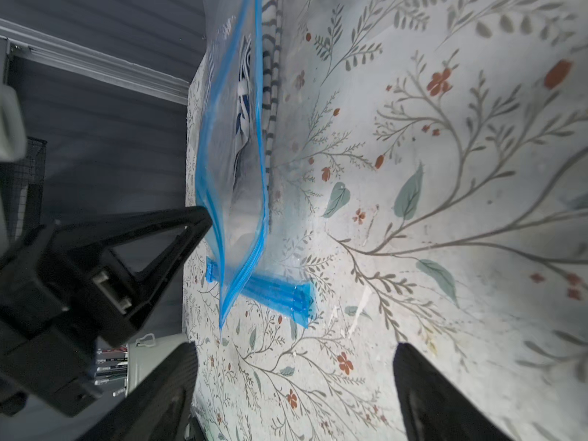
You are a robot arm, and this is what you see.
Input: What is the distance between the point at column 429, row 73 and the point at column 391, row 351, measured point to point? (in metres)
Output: 0.155
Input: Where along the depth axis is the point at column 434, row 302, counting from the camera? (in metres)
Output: 0.133
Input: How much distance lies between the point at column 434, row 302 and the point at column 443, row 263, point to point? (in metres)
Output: 0.021
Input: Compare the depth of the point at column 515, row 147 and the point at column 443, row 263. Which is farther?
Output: point at column 443, row 263
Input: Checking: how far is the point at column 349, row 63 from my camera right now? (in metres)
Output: 0.188
